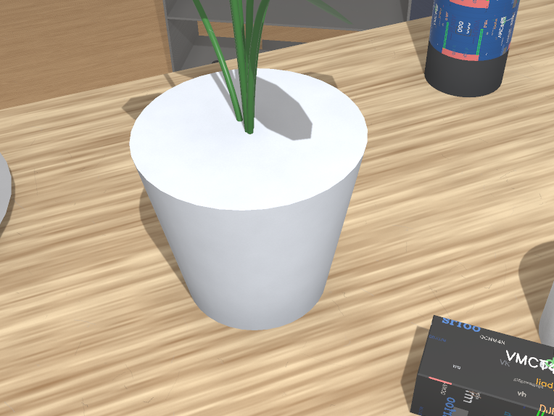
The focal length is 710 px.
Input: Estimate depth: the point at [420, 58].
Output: about 73.7cm
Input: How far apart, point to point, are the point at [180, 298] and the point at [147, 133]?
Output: about 13.1cm
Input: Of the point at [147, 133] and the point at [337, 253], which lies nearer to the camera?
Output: the point at [147, 133]
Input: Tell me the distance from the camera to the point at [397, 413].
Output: about 43.1cm
